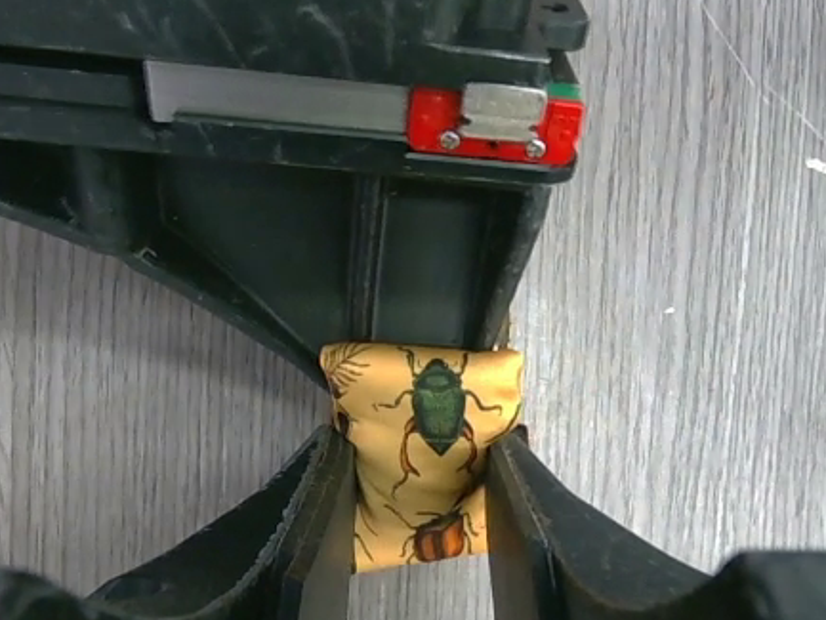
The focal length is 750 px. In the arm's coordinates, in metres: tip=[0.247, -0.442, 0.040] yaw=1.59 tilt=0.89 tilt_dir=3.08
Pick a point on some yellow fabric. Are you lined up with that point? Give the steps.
Yellow fabric: pixel (422, 413)
Spot straight below the gripper: (418, 446)
Gap right in the image: about -0.001 m
Gap up in the image: about 0.008 m
Image right, in the arm's axes = (cos(yaw), sin(yaw)) = (cos(1.59), sin(1.59)) = (-0.019, 1.000)
Image up, in the arm's axes = (-sin(yaw), cos(yaw)) = (-1.000, -0.019)
Move = gap right * image right + gap up * image up = -0.001 * (-0.019, 1.000) + 0.008 * (-1.000, -0.019) = (-0.008, -0.001) m
Target = tip + move = (0.247, -0.442) + (-0.008, -0.001) = (0.239, -0.443) m
Length of the move = sqrt((-0.008)^2 + (-0.001)^2) = 0.008 m
Lined up (within 0.02 m)? 0.008 < 0.02, so yes
